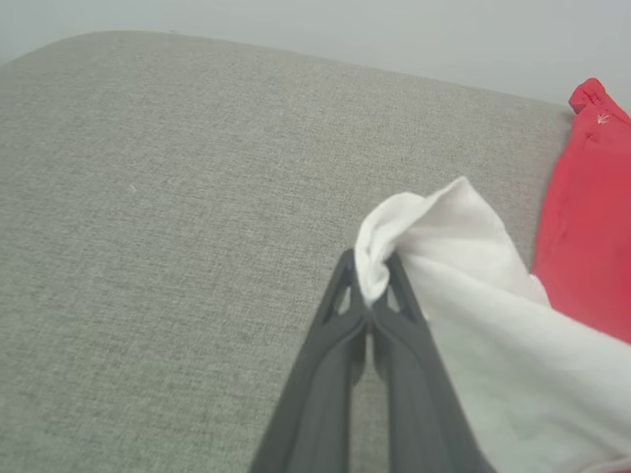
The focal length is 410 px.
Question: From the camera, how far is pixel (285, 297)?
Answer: I'd say 181 millimetres.

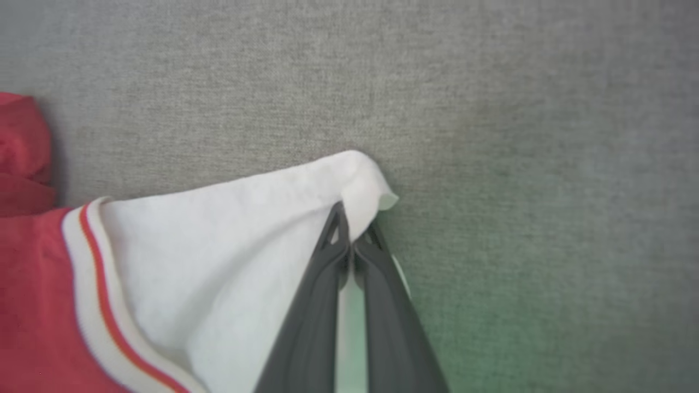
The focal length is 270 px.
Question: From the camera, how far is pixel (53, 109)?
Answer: I'd say 125 millimetres.

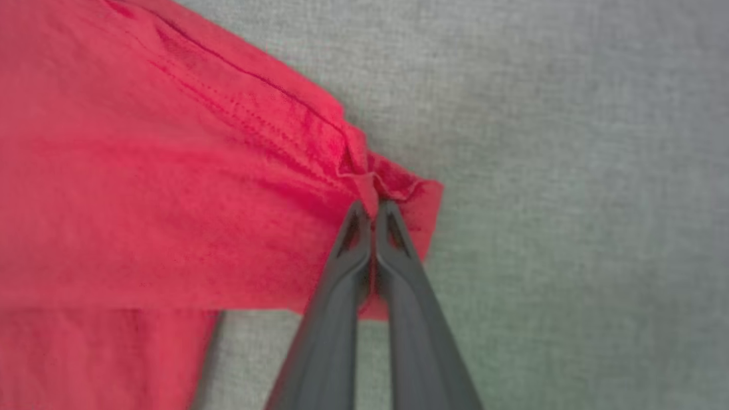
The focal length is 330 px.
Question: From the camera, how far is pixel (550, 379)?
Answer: I'd say 124 millimetres.

